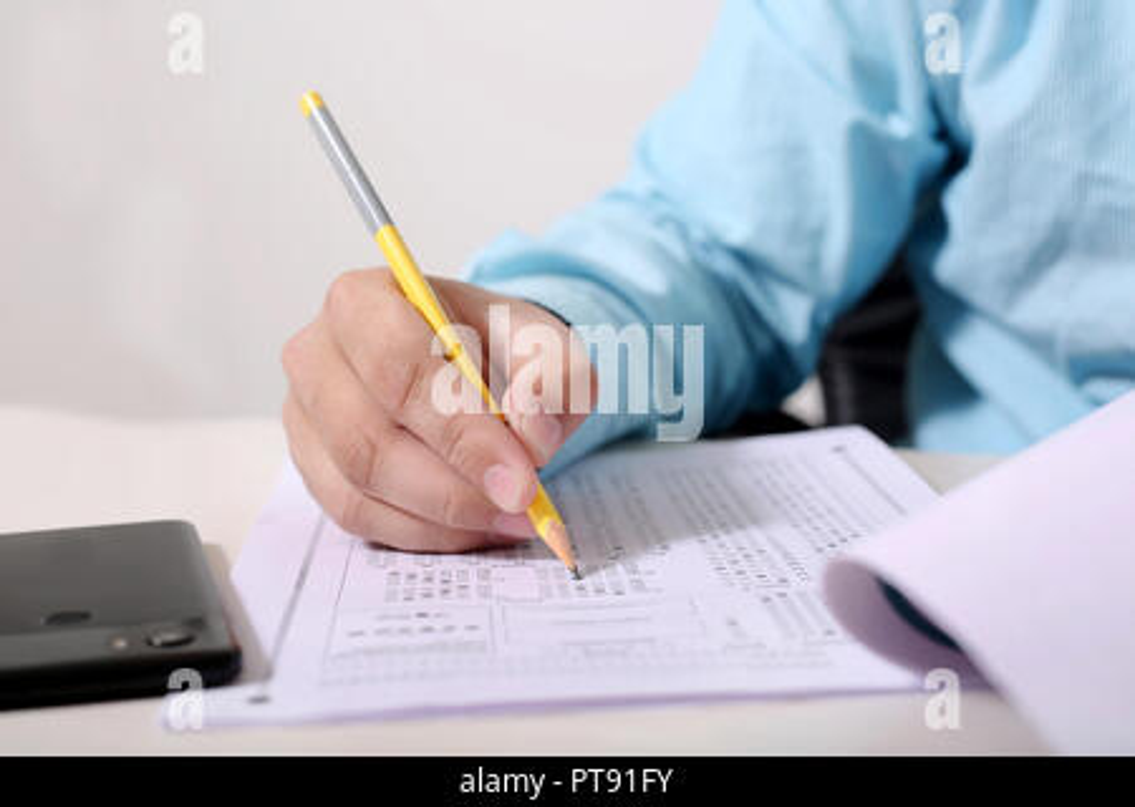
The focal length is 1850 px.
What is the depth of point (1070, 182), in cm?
76.9
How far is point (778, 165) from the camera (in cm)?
85.0
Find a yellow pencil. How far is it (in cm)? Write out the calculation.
Position in the image: (422, 301)
Opposite edges: (306, 94), (578, 573)
Apparent size = √((578 - 306)² + (573 - 94)²) = 551 px
Real size ≈ 18.9 cm
Depth = focal length · real size / apparent size = 1850 · 18.9 / 551 = 63.5 cm
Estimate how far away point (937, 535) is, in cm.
50.3
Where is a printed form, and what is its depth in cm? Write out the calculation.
Position in the image: (601, 631)
Opposite edges: (208, 697), (934, 495)
Apparent size = √((934 - 208)² + (697 - 495)²) = 754 px
Real size ≈ 23.4 cm
Depth = focal length · real size / apparent size = 1850 · 23.4 / 754 = 57.4 cm
